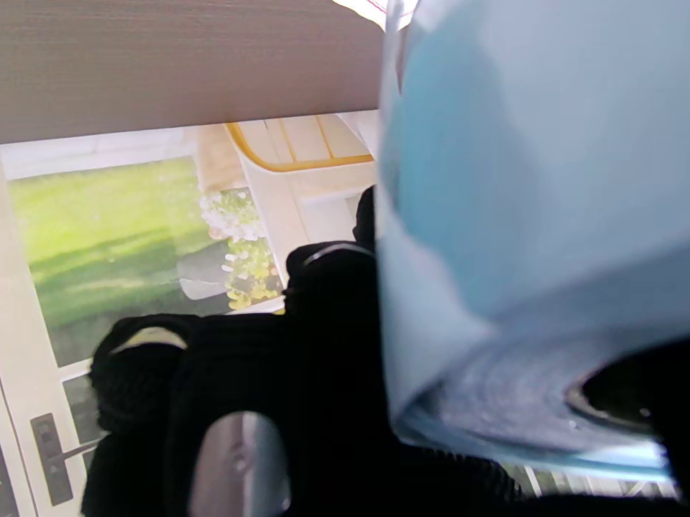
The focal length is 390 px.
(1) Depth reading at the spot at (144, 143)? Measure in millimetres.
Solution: In camera coordinates, the spot at (144, 143) has a depth of 395 mm.
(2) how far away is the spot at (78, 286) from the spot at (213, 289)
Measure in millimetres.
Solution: As the crow flies, the spot at (213, 289) to the spot at (78, 286) is 120 mm.
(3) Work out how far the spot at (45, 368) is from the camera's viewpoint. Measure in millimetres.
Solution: From the viewpoint of this photo, the spot at (45, 368) is 321 mm away.
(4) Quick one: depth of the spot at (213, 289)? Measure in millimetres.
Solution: The camera's distance to the spot at (213, 289) comes out to 387 mm.
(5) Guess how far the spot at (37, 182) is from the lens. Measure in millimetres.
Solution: From where the picture was taken, the spot at (37, 182) is about 343 mm away.
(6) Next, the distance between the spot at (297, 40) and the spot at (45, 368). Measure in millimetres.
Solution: The vector from the spot at (297, 40) to the spot at (45, 368) has a length of 353 mm.
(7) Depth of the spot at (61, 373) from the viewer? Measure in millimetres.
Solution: The distance between the lens and the spot at (61, 373) is 324 mm.
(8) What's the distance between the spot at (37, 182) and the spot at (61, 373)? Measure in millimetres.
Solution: In the real scene, the spot at (37, 182) and the spot at (61, 373) are separated by 177 mm, point to point.
